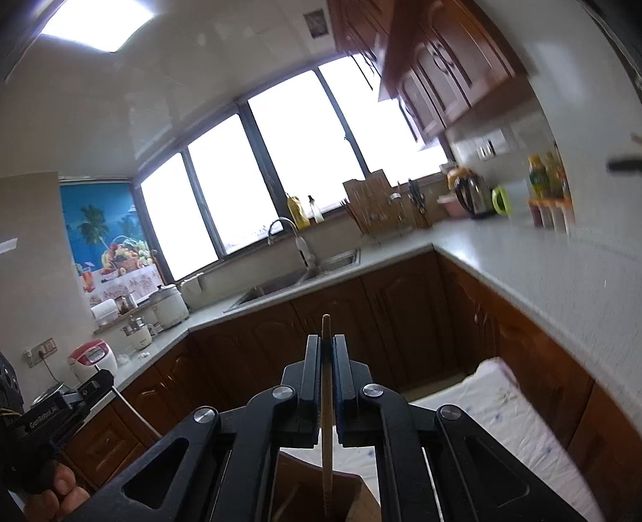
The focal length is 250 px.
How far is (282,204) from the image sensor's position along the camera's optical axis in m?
1.844

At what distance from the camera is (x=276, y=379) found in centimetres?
133.5

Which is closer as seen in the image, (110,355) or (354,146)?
(110,355)

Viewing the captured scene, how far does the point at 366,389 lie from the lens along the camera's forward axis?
76mm

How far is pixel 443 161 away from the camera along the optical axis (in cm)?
160.1

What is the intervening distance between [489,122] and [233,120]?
1.827 metres

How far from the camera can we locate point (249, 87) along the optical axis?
1.622 m

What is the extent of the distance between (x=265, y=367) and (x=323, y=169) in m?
1.384

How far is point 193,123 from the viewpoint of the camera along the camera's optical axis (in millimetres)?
1762

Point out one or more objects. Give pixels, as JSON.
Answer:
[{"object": "brown holder", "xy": [359, 501]}, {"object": "wooden chopstick", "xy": [327, 447]}]

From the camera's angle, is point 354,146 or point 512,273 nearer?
point 512,273

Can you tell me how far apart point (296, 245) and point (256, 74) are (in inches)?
53.68

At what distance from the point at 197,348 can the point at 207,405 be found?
0.355 meters

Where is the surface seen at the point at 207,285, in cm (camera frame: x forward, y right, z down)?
(189.7, -91.0, 19.1)

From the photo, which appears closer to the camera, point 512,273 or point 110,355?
point 512,273

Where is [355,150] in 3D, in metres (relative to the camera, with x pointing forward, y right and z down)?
(1.698, 0.245, -0.795)

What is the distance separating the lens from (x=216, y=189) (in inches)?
75.77

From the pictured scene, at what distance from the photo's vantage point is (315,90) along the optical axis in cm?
164.5
